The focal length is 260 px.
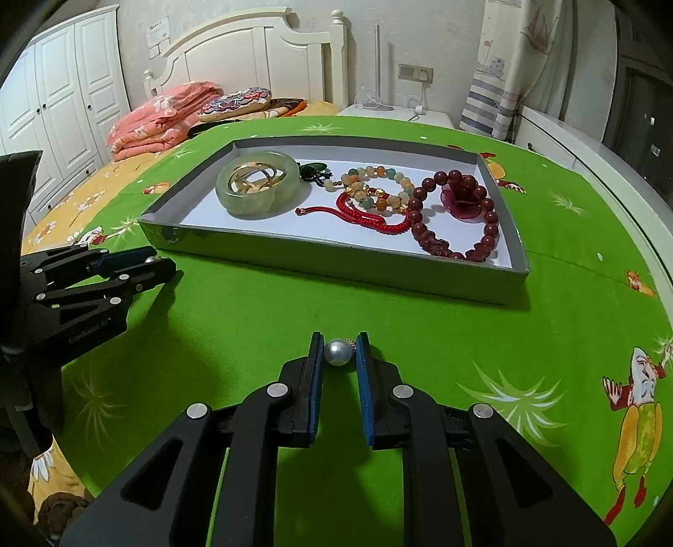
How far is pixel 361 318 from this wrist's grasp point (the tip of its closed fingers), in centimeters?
2.4

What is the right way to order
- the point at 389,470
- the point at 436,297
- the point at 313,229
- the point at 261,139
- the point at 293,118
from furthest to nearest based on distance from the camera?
the point at 293,118 → the point at 261,139 → the point at 313,229 → the point at 436,297 → the point at 389,470

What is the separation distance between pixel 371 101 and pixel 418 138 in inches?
42.08

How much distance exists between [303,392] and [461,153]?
266mm

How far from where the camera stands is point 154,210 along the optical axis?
0.623 feet

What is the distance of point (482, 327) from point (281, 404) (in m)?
0.120

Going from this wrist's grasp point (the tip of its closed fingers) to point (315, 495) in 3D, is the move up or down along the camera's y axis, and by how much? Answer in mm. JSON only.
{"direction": "down", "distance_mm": 59}

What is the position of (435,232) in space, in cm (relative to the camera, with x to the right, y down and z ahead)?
(7.3, -3.4, 18.5)

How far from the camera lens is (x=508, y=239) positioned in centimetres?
15.0

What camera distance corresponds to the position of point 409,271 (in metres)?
0.139

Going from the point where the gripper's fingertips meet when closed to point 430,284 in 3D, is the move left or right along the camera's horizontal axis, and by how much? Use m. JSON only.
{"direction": "right", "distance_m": 0.052}

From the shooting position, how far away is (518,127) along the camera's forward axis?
2.003ft

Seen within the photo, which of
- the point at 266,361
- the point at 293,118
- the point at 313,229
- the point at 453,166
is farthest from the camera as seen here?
the point at 293,118

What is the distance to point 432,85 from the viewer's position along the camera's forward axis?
3.247 ft

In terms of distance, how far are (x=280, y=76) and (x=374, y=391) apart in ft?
5.223

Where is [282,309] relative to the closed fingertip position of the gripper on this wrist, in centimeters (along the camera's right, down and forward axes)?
(-3.4, -1.8, 2.1)

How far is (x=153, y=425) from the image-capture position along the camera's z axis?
10.1 cm

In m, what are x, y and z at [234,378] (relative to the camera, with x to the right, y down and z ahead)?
(-0.055, 0.053, 0.122)

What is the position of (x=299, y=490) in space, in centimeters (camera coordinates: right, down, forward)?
(-1.7, 9.4, 8.6)

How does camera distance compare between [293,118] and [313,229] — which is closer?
[313,229]

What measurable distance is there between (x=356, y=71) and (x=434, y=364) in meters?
1.448

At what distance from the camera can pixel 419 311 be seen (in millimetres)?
145

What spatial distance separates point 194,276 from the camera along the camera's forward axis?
0.171 meters

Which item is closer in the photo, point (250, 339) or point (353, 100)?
point (250, 339)

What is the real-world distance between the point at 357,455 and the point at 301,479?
0.028 meters

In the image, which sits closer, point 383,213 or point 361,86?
point 383,213

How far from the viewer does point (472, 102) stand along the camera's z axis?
0.777 m
